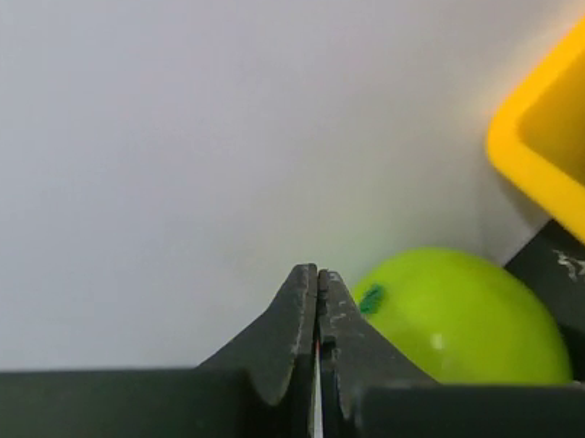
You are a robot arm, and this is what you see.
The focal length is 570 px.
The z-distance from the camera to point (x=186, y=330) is 21.3 cm.
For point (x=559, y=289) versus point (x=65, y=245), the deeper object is point (x=559, y=289).
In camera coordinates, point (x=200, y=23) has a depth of 15.5 cm.
